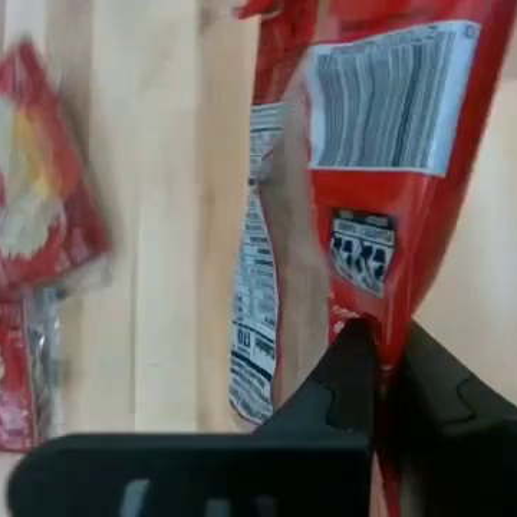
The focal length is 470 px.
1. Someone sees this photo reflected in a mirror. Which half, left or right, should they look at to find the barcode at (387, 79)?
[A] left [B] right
[A]
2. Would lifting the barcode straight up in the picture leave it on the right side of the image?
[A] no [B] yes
[B]
